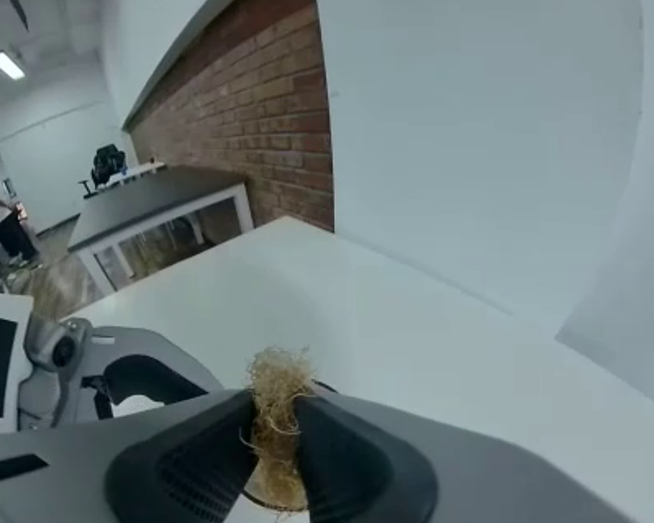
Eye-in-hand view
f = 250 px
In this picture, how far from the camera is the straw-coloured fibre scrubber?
about 10.3 cm

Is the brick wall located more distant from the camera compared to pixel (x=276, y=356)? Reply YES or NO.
YES

